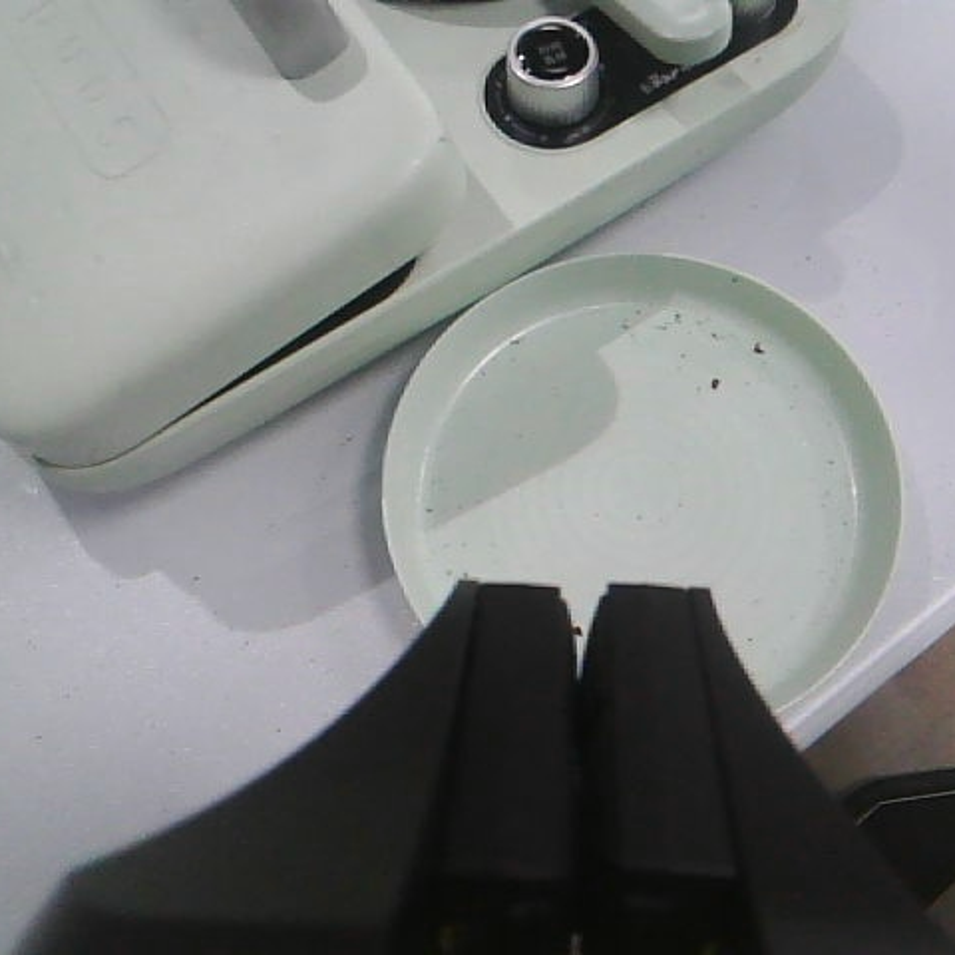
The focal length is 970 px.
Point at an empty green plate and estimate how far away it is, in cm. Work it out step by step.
Pixel: (643, 478)
Edge pixels: (400, 401), (900, 527)
Apparent size = sqrt((900 - 400)^2 + (527 - 401)^2) = 516 px
True size: about 18.3 cm
Depth = focal length * true size / apparent size = 970 * 18.3 / 516 = 34.4 cm
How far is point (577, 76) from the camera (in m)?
0.338
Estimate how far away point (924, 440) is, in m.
0.374
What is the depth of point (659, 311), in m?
0.388
